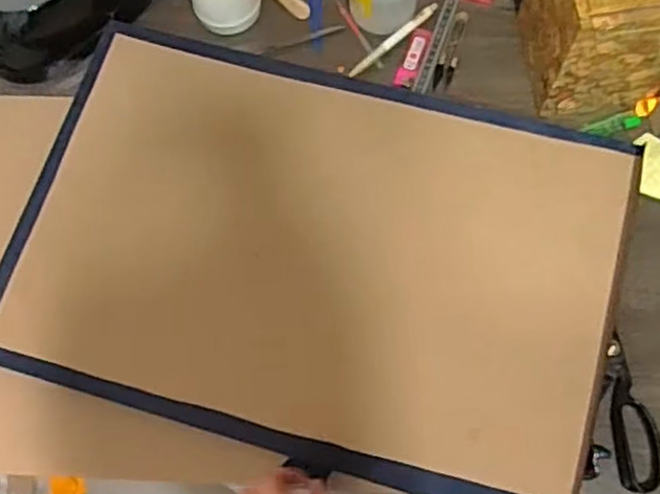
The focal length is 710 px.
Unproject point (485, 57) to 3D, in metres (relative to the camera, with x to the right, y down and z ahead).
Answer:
(0.176, -0.215, 0.816)

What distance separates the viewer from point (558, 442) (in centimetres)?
64.2

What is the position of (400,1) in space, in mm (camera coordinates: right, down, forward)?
(77, -268, 788)

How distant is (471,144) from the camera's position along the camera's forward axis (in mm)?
717

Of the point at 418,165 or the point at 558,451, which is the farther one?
the point at 418,165

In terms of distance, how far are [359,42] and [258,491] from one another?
1.676ft

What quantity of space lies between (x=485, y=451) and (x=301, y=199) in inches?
11.95

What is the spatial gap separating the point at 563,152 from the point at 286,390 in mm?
364

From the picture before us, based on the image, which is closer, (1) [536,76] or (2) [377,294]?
(2) [377,294]

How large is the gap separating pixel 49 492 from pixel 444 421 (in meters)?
0.991

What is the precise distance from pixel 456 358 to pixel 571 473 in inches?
5.62

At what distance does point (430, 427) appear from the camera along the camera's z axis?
654mm

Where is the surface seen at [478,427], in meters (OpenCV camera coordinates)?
(0.136, 0.166, 0.650)

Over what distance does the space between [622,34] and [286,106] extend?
0.330 metres

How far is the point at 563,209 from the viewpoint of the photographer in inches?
27.67

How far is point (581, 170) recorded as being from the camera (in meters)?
0.716

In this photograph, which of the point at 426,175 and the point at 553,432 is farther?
the point at 426,175

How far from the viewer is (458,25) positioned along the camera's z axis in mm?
828

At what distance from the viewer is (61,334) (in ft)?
2.286

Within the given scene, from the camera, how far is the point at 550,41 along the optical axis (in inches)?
28.69

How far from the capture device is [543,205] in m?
0.702
